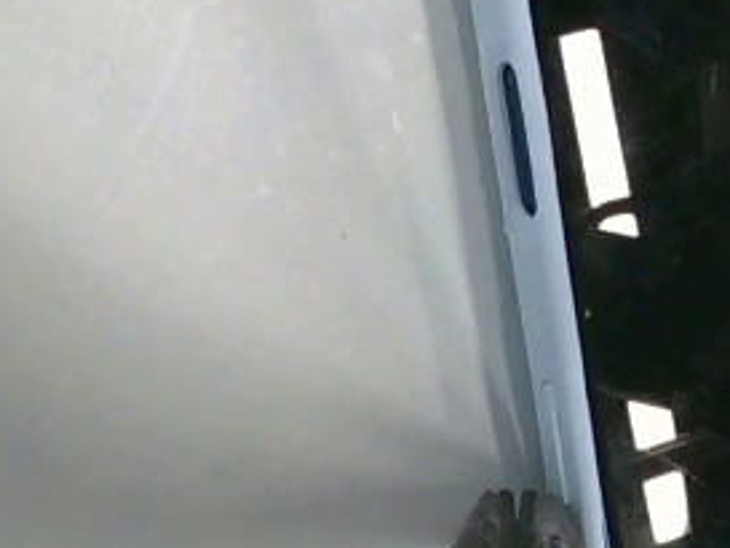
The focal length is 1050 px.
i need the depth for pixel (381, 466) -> about 142 millimeters
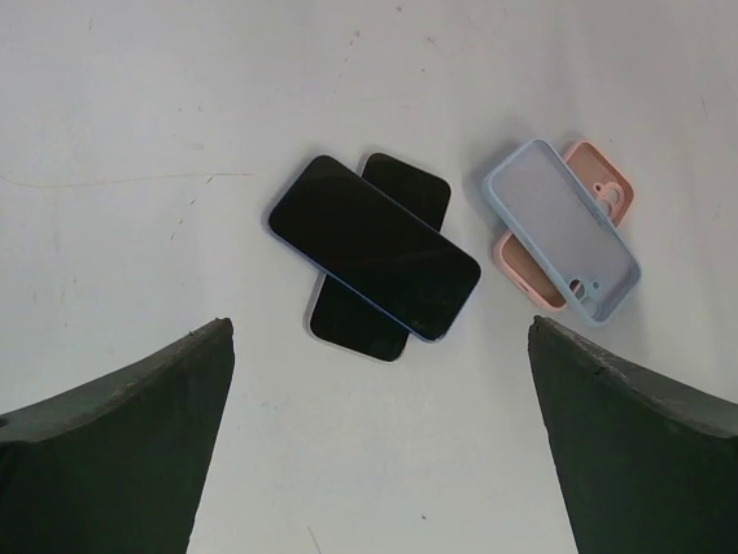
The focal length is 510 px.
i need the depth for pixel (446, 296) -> about 357 millimeters
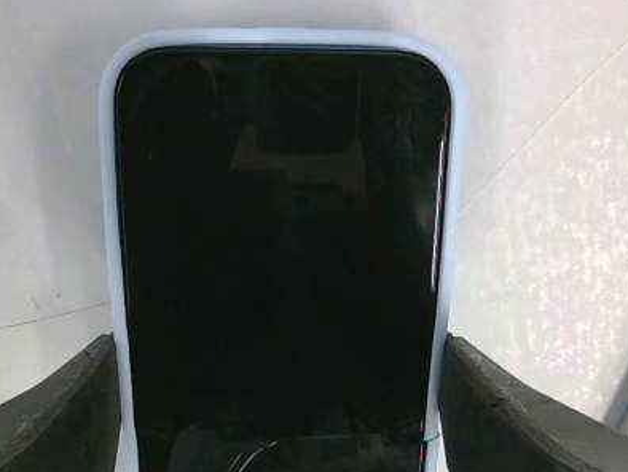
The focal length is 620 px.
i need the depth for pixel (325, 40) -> about 135 millimeters
